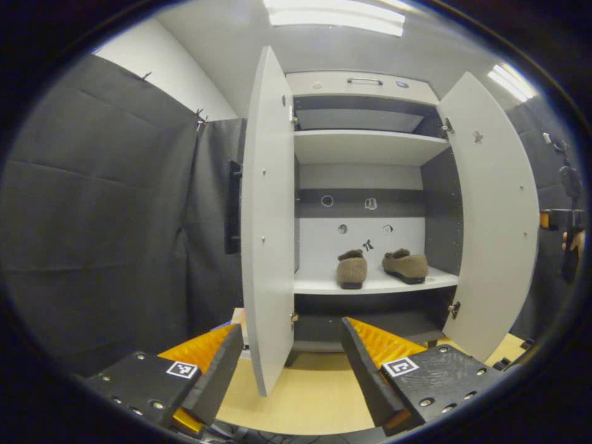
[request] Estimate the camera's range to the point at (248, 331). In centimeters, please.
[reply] 20.7 cm
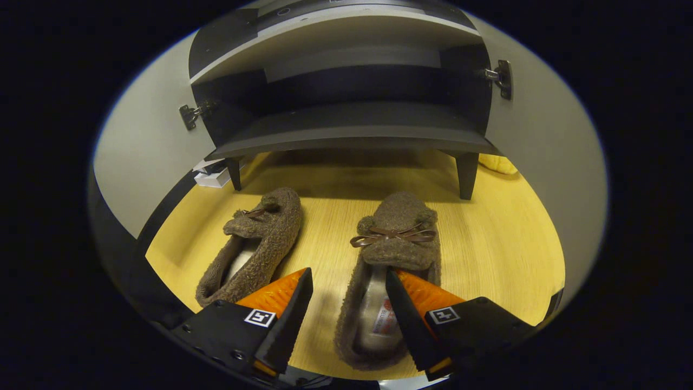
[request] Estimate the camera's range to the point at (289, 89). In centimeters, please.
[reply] 37.8 cm
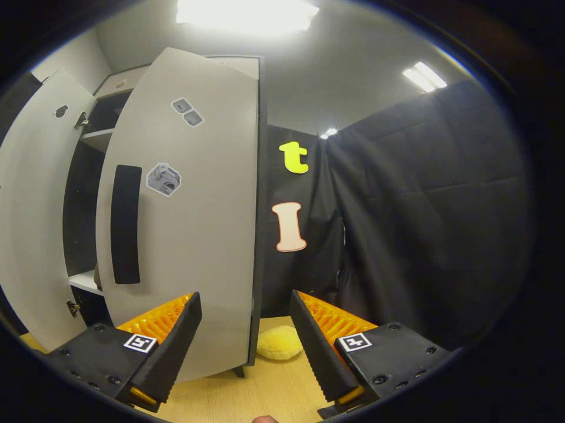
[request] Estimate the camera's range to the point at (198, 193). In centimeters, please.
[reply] 28.5 cm
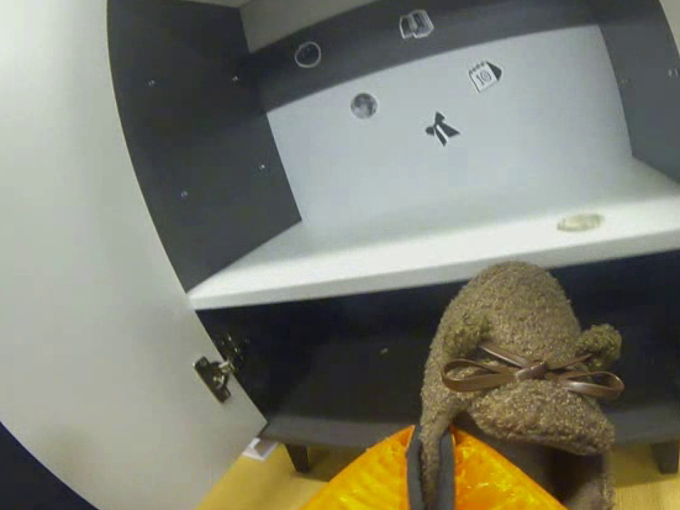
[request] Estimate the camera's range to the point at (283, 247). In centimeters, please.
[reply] 51.8 cm
